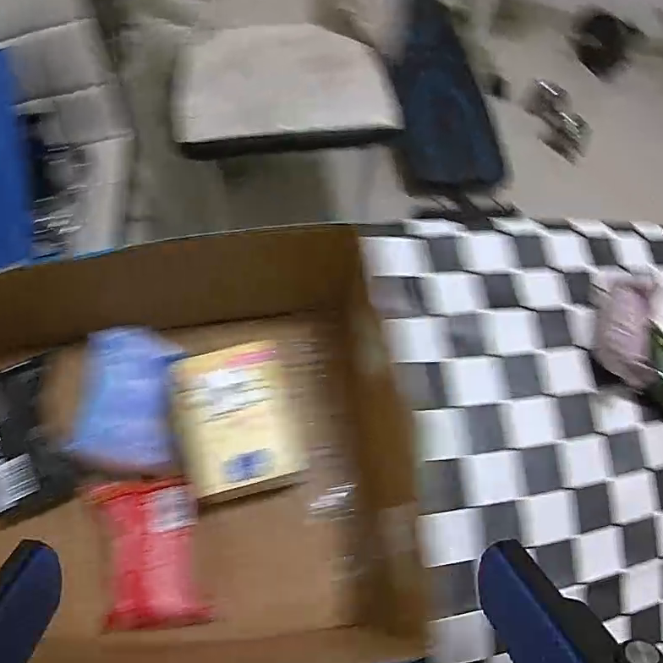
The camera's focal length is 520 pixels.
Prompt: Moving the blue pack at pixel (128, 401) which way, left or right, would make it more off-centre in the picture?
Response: left

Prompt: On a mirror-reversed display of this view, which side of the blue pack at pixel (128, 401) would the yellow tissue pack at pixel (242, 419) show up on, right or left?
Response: left

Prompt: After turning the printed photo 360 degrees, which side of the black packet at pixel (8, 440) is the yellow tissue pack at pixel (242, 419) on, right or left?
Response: right

